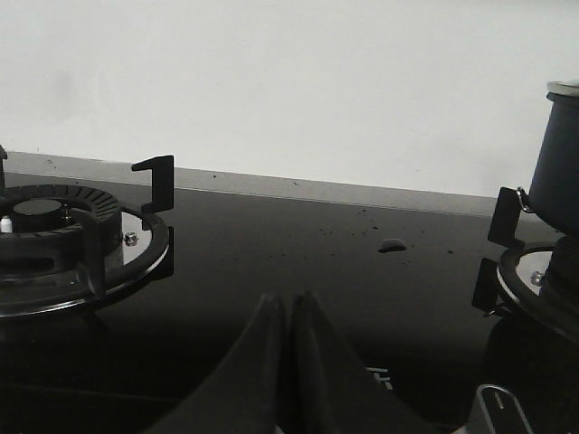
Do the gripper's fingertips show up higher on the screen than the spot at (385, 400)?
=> yes
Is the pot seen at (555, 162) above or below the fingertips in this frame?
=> above
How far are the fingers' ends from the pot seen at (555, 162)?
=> 25.0 cm
